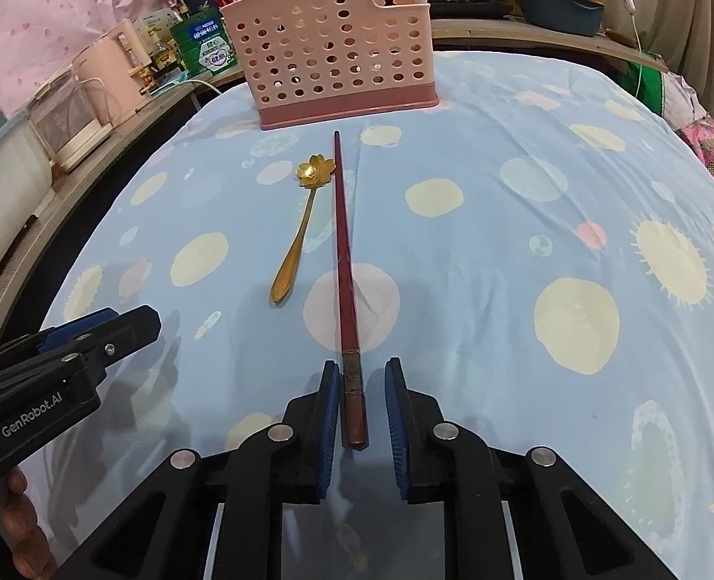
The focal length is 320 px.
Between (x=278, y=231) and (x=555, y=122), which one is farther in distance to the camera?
(x=555, y=122)

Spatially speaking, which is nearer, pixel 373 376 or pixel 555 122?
pixel 373 376

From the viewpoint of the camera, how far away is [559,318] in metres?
0.122

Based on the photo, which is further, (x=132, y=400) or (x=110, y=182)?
(x=110, y=182)

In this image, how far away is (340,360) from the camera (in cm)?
13.4

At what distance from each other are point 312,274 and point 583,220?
0.156 metres

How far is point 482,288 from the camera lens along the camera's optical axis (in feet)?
0.456

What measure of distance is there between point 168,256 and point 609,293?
275mm

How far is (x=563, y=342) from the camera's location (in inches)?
4.53

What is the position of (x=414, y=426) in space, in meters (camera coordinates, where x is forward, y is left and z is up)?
(0.082, -0.016, -0.037)

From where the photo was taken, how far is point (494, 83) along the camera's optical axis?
282mm

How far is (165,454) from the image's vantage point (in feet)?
0.394

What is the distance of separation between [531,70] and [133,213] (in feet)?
1.693

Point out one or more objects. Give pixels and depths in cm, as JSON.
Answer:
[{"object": "dark red chopstick", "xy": [343, 253], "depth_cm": 16.6}, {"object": "pink perforated utensil holder", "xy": [335, 57], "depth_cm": 23.2}, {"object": "gold spoon", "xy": [304, 223], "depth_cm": 19.1}]

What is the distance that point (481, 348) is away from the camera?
123 mm

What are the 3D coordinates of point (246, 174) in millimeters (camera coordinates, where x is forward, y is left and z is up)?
(244, 92, 96)

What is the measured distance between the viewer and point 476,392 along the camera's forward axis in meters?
0.113

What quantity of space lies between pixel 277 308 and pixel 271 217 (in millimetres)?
75
